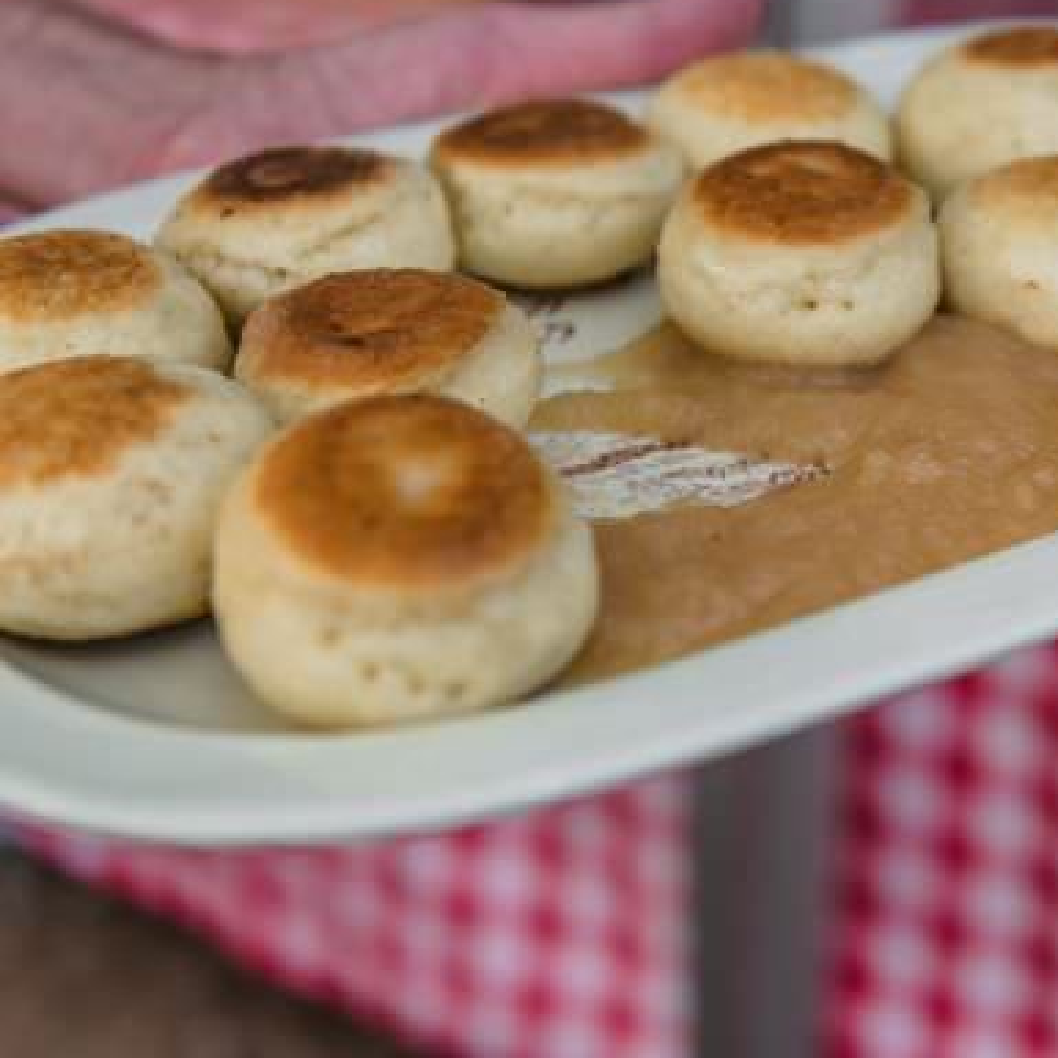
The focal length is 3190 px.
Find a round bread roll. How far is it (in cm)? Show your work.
Position in the image: (399, 564)
Endpoints: (215, 575), (594, 556)
Span in the image = sqrt((594 - 215)^2 + (575 - 556)^2) = 379 px
Actual span: about 5.5 cm
Depth = focal length * actual span / span in the image = 3190 * 5.5 / 379 = 46.3 cm
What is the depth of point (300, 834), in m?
0.42
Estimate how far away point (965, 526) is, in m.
0.50
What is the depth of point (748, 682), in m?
0.44
